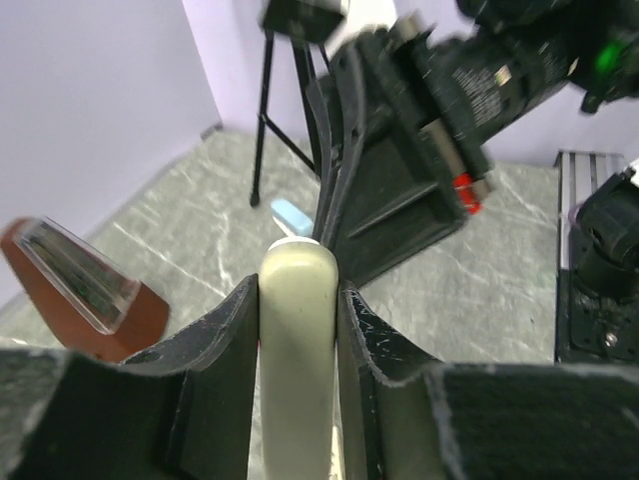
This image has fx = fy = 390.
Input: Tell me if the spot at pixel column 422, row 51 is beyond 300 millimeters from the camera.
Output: no
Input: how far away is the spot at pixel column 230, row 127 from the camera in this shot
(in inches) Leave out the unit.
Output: 36.8
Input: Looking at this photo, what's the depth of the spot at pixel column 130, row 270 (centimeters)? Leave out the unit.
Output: 61.0
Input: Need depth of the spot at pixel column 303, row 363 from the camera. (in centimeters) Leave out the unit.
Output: 14.3
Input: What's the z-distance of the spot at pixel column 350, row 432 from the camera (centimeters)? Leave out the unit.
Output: 8.2
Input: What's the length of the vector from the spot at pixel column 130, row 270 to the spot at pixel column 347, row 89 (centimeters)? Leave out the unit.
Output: 54.1
